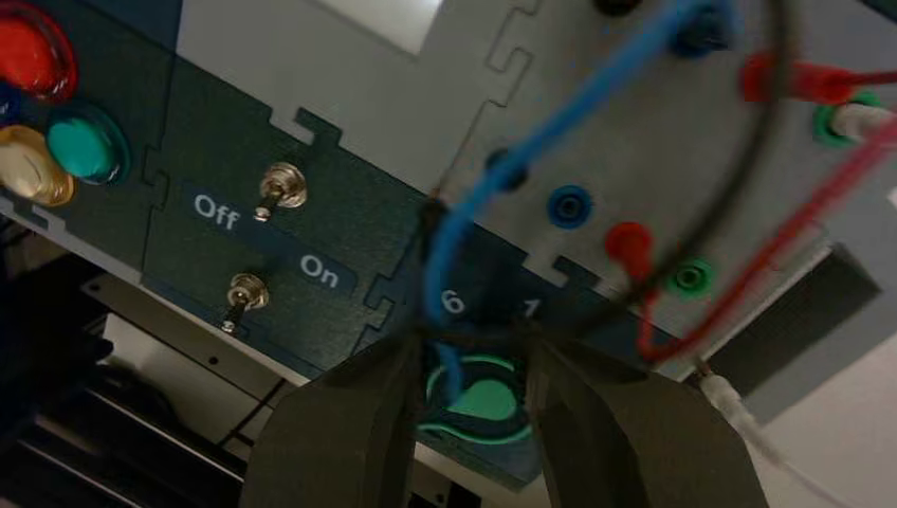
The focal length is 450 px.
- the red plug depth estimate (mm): 142
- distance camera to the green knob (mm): 161
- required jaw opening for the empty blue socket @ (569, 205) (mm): 14
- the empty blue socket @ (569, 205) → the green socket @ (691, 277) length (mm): 47
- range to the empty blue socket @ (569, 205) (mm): 144
